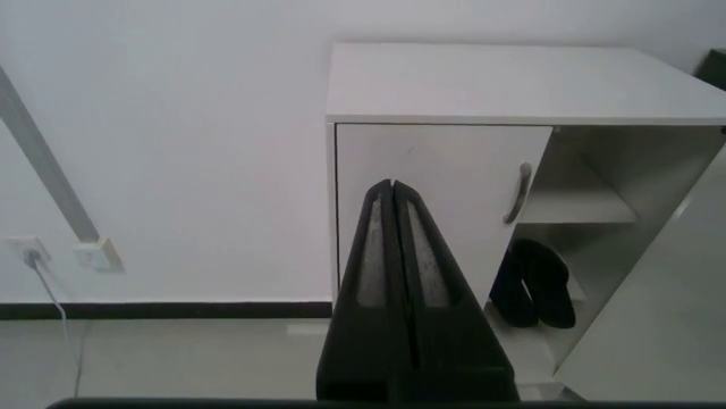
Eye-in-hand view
Pixel (x=675, y=228) is at a depth of 56.2 centimeters.
The 3D distance between pixel (x=228, y=84) and pixel (x=300, y=197) comes to 28.1 centimeters.
Of the two, pixel (x=177, y=348) and pixel (x=228, y=84), the farther is pixel (x=177, y=348).
Of pixel (x=85, y=341) and pixel (x=300, y=197), the camera is farther from pixel (x=85, y=341).
From pixel (x=675, y=228) to pixel (x=85, y=341) it is 141.7 centimeters.
